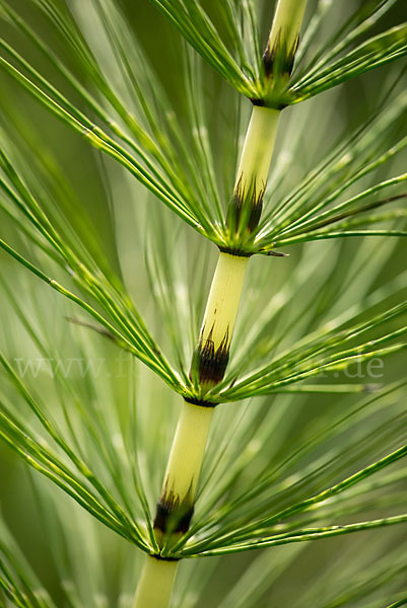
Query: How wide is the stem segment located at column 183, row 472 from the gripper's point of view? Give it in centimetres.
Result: About 0.9 cm
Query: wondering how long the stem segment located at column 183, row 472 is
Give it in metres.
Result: About 0.040 m
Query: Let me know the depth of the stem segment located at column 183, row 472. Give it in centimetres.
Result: About 26.2 cm
